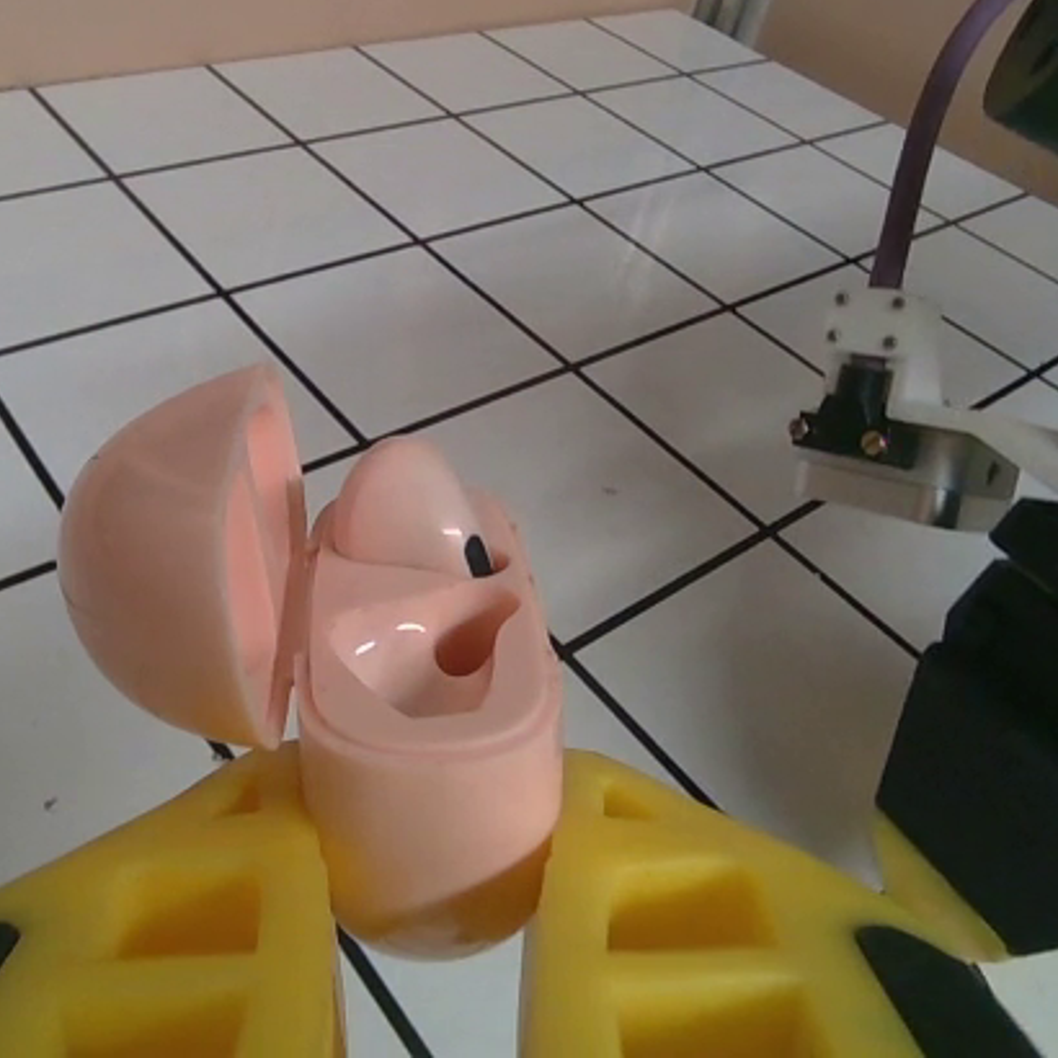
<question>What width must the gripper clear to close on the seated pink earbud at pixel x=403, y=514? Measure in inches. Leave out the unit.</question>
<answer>0.5</answer>
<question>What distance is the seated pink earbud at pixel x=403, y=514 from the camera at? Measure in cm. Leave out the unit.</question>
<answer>9.2</answer>
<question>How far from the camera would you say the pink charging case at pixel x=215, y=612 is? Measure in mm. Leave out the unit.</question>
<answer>80</answer>
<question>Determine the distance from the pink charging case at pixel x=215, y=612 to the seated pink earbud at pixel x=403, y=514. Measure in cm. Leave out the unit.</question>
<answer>2.0</answer>
